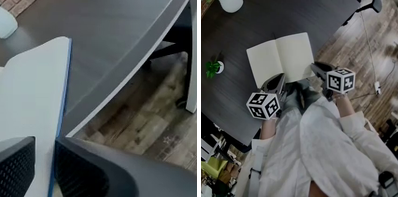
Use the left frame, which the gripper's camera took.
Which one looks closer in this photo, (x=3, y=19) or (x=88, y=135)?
(x=3, y=19)

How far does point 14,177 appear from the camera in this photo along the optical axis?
8.2cm

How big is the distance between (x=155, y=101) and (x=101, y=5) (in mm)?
812

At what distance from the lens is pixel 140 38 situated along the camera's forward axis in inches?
5.56

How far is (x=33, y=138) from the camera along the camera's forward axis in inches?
4.09

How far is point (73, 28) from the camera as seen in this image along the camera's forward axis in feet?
0.697

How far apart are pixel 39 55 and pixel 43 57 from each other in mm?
13

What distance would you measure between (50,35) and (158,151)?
788 millimetres

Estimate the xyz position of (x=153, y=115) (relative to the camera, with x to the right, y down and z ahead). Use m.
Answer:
(0.329, 0.104, 0.892)

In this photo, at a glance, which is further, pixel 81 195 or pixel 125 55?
pixel 125 55

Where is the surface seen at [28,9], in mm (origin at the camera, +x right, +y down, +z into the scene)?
(-344, -465, 579)

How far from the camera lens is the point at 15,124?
0.129m

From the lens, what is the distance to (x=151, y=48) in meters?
0.158

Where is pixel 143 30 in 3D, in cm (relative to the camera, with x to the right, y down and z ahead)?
(5.1, -6.9, 14.4)

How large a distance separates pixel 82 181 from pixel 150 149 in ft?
2.638

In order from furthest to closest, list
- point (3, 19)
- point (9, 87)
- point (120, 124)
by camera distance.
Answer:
point (120, 124), point (3, 19), point (9, 87)

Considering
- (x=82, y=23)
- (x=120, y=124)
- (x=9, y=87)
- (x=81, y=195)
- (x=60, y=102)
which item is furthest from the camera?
(x=120, y=124)

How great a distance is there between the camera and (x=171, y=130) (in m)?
0.806

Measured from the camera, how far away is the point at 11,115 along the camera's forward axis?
13.5cm

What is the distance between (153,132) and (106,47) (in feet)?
2.603

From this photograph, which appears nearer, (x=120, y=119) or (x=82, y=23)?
(x=82, y=23)

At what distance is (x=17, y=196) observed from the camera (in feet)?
0.289

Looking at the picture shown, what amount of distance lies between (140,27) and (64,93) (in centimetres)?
10.9
